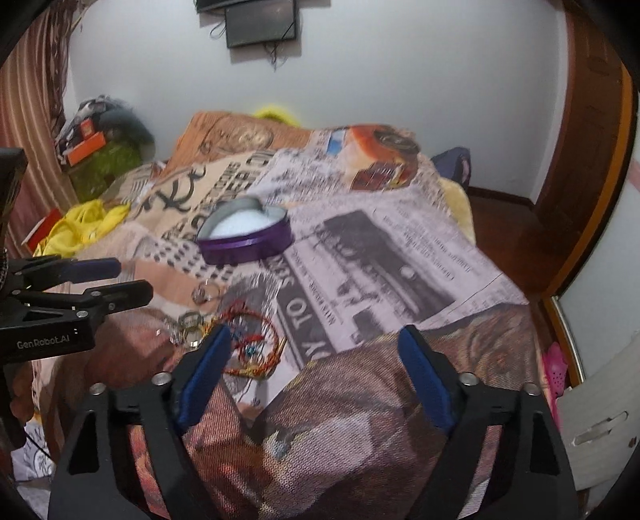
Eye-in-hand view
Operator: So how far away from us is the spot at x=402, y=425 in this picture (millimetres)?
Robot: About 114 millimetres.
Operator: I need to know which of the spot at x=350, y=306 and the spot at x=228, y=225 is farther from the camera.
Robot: The spot at x=228, y=225 is deeper.
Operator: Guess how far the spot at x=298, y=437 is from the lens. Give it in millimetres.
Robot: Somewhere near 115 millimetres.
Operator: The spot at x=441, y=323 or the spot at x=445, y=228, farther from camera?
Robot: The spot at x=445, y=228 is further away.
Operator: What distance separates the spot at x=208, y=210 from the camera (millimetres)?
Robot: I'd say 315 millimetres.
